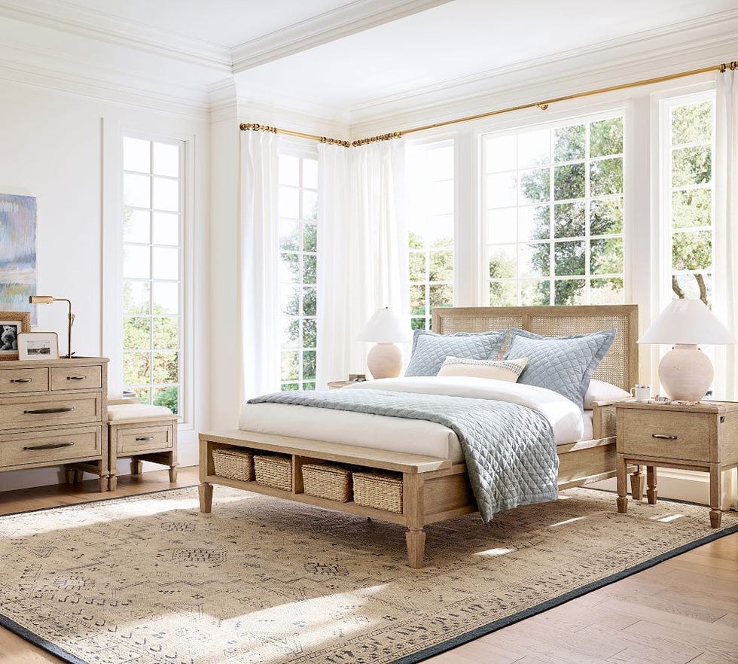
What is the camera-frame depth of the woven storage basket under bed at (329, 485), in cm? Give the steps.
Edge pixels: (302, 482), (351, 482)
Physical span across the view ≈ 22.2 cm
Apparent span = 351 − 302 = 49 px
Focal length ≈ 830 px
Distance from the camera = focal length × physical span ÷ apparent span = 830 × 22.2 ÷ 49 = 376.0 cm
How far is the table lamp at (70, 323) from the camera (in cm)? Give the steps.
Edge pixels: (30, 295), (70, 358)
Physical span across the view ≈ 44.8 cm
Apparent span = √((70 − 30)² + (358 − 295)²) = 75 px
Distance from the camera = focal length × physical span ÷ apparent span = 830 × 44.8 ÷ 75 = 495.8 cm
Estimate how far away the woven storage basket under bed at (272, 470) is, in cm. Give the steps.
Edge pixels: (254, 472), (292, 472)
Physical span across the view ≈ 18.4 cm
Apparent span = 292 − 254 = 38 px
Distance from the camera = focal length × physical span ÷ apparent span = 830 × 18.4 ÷ 38 = 401.9 cm
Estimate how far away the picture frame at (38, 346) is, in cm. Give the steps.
Edge pixels: (17, 346), (58, 346)
Physical span across the view ≈ 24.4 cm
Apparent span = 58 − 17 = 41 px
Distance from the camera = focal length × physical span ÷ apparent span = 830 × 24.4 ÷ 41 = 494.0 cm
